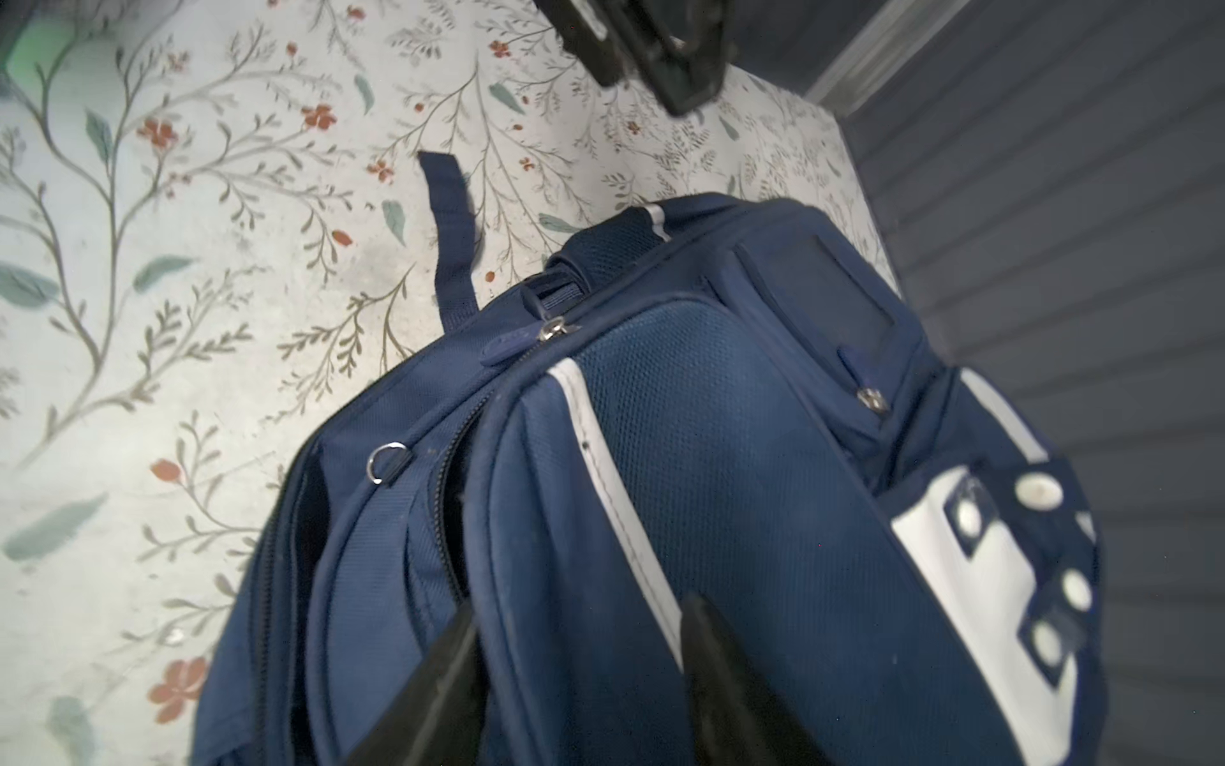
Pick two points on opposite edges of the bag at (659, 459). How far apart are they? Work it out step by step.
Real size ≈ 32.9 cm
Endpoints: (295, 458), (1067, 462)
Apparent size = √((1067 - 295)² + (462 - 458)²) = 772 px
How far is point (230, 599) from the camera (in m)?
0.17
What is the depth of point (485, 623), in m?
0.08
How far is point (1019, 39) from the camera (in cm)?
45.2
